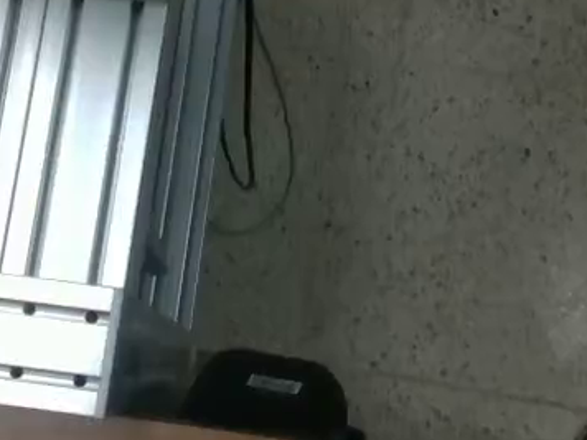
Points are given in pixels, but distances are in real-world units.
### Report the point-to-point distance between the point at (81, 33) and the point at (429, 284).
The distance from the point at (81, 33) to the point at (429, 284) is 85.9 centimeters.

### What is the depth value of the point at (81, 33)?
Along the camera's viewing axis, the point at (81, 33) is 48.8 centimeters out.

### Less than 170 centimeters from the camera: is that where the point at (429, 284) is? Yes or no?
Yes

